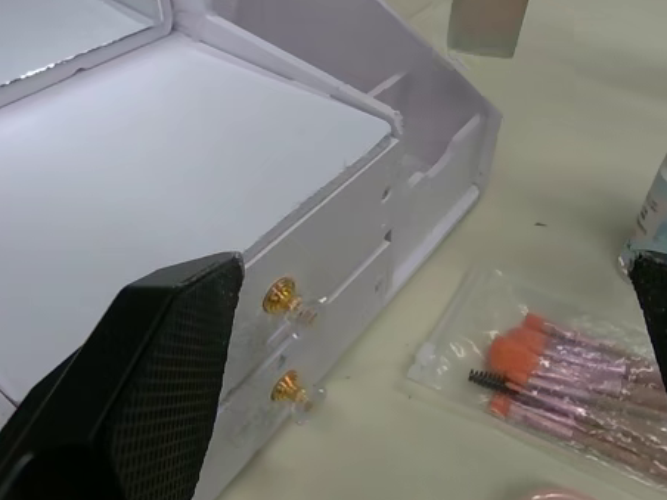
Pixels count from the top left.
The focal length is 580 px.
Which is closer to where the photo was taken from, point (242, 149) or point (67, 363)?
point (67, 363)

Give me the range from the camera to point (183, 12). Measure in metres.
0.263 meters

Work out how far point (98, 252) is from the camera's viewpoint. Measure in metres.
0.177 meters

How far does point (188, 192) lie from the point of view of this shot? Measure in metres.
0.196 meters

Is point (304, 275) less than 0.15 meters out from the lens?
nope

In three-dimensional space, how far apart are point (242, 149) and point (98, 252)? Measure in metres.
0.063 meters

